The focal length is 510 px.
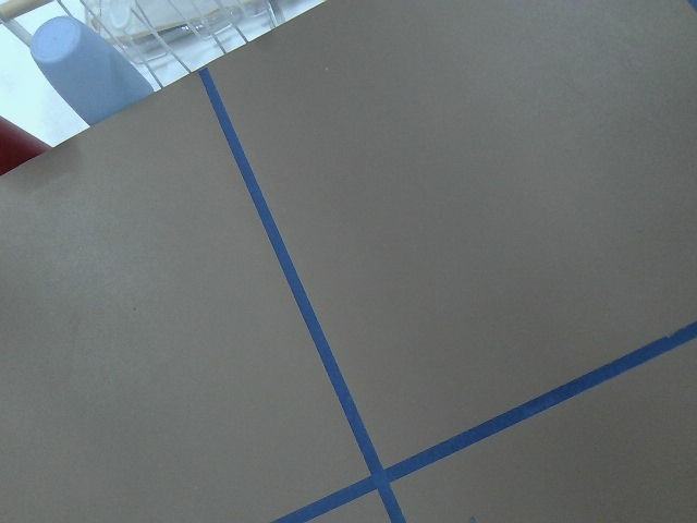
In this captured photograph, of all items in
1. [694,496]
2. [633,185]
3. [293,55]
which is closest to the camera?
[694,496]

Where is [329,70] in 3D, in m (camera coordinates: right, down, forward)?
(-0.018, -0.178, 0.464)

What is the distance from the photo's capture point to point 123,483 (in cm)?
41.1

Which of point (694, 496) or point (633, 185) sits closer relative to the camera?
point (694, 496)

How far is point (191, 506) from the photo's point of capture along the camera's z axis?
0.398 meters

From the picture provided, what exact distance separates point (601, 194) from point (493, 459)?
0.719ft

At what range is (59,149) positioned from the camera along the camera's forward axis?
49.6 centimetres

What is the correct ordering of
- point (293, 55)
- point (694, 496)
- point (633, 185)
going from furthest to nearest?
point (293, 55)
point (633, 185)
point (694, 496)

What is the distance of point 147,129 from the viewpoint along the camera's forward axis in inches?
19.05

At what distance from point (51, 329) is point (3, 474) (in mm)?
127

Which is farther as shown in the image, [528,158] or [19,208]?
[19,208]

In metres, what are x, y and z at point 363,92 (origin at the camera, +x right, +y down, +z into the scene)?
(0.013, -0.154, 0.453)

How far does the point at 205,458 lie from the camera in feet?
1.329

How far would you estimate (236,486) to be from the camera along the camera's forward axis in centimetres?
39.6

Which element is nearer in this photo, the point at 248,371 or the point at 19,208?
the point at 248,371

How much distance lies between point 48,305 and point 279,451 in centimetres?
25.3

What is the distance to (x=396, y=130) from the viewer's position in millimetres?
439

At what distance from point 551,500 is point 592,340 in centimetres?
11.8

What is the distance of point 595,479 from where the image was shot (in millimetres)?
355

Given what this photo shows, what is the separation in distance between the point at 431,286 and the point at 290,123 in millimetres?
195

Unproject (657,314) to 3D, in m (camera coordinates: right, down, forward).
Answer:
(0.226, 0.037, 0.371)

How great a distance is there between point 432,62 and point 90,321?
380 millimetres

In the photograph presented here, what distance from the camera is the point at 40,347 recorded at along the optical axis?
0.452 metres
